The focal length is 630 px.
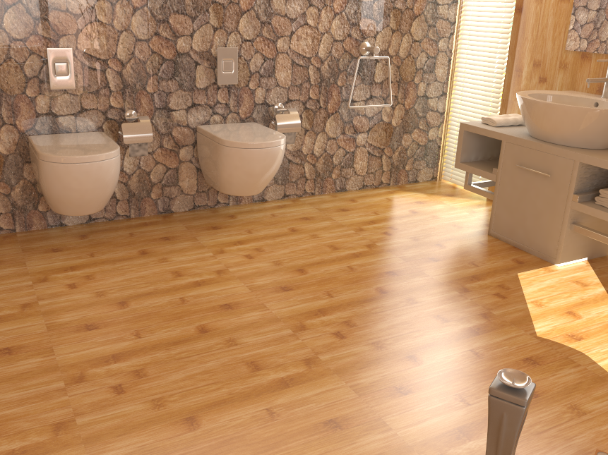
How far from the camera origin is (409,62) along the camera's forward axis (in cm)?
406

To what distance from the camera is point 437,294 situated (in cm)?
276

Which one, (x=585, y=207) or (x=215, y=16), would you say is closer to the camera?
(x=585, y=207)

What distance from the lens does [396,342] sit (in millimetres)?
2358

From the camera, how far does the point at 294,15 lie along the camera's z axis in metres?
3.57

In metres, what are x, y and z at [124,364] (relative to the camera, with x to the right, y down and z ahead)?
(-0.61, 0.47, 2.13)

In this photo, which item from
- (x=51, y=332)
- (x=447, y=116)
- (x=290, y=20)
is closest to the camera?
(x=51, y=332)

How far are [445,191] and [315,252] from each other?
4.89ft

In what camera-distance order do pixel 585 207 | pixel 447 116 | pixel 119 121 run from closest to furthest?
pixel 585 207 → pixel 119 121 → pixel 447 116

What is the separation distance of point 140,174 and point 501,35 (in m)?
2.46

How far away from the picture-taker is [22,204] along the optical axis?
317 centimetres

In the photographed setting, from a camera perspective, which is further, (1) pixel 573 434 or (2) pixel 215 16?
(2) pixel 215 16

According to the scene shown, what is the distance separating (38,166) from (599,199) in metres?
2.59

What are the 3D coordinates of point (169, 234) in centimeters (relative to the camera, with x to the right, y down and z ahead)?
(-71, 4, 330)

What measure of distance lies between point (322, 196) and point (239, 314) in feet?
5.54

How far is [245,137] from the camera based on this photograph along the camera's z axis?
3.25m

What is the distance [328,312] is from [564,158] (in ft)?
4.59

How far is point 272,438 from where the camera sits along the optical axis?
1812 millimetres

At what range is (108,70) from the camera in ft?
10.4

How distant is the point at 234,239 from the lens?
327 centimetres

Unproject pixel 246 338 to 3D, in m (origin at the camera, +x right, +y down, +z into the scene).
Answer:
(-0.21, 0.41, 2.34)

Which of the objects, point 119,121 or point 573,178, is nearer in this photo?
point 573,178

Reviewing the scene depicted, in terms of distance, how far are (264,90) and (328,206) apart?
0.80 meters
